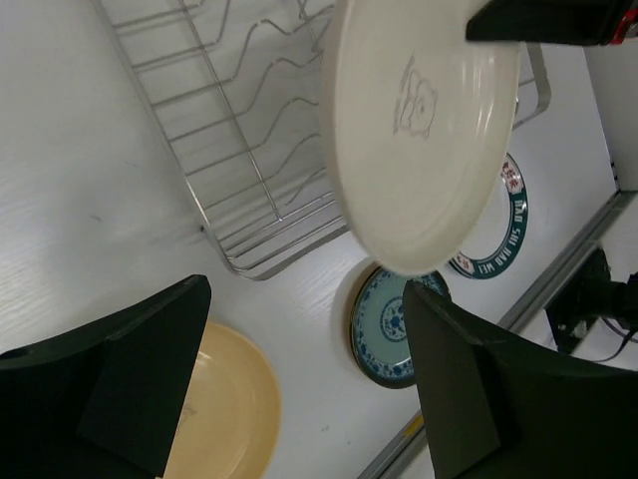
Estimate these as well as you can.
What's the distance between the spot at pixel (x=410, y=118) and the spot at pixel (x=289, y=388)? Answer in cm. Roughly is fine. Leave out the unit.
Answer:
30
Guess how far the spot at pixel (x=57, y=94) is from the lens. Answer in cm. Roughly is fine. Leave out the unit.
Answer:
30
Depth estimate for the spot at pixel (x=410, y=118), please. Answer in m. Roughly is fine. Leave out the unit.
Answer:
0.23
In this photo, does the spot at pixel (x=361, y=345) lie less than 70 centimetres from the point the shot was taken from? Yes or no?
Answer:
yes
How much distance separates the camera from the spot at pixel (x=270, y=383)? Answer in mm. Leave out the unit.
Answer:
363
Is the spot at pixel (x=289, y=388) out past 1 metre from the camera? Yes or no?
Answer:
no
